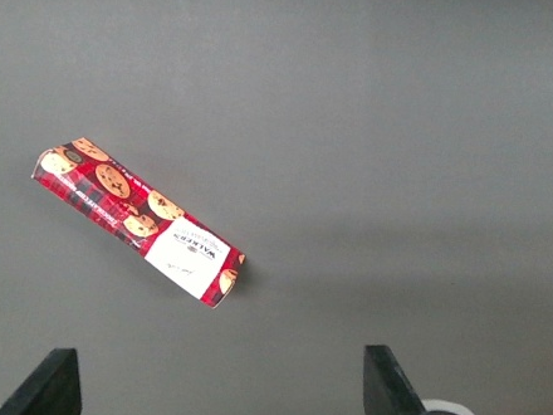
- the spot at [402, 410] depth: 109 mm
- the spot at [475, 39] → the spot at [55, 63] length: 450 mm
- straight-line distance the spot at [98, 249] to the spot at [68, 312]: 87 mm
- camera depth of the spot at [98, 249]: 551 mm
